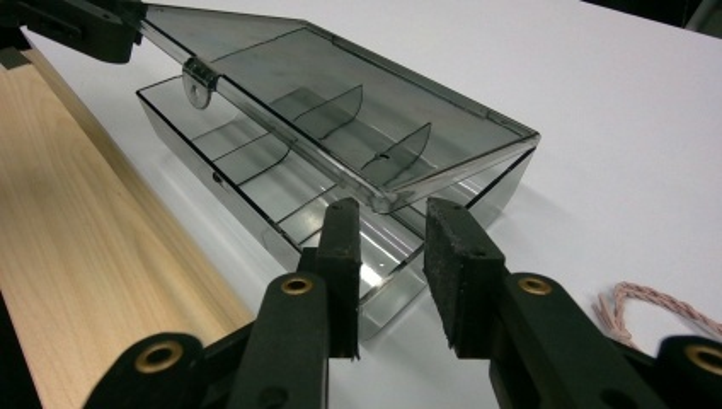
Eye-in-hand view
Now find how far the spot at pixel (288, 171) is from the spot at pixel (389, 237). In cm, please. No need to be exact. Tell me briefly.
Looks like 8cm.
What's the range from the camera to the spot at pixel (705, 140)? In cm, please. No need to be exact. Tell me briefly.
Somewhere near 26cm.
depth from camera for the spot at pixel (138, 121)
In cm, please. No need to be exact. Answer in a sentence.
The camera is 26cm from the spot at pixel (138, 121).
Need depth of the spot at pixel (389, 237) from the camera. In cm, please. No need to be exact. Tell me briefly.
Maybe 19cm.
